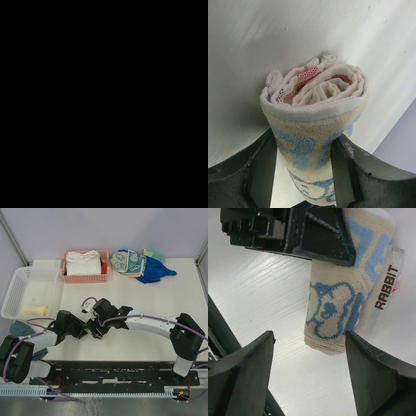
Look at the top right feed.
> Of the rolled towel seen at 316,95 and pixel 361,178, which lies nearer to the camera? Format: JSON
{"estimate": "pixel 361,178"}
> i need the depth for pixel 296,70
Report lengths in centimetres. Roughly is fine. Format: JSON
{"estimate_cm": 13}
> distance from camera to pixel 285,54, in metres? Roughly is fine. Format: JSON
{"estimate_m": 0.11}
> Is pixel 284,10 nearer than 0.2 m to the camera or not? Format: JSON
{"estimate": true}
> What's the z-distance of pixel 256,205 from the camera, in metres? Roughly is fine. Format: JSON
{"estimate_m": 0.08}
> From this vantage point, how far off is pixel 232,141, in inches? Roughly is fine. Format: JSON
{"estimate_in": 5}
